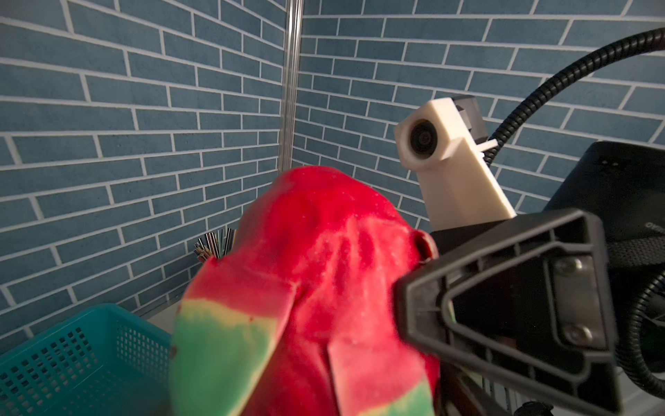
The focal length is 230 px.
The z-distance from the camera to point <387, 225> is 7.3 centimeters.
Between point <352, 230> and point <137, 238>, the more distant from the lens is point <137, 238>.
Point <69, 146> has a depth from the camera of 36.6 centimeters.
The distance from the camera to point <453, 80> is 52.6 centimeters.
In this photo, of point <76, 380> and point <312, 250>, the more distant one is point <76, 380>.
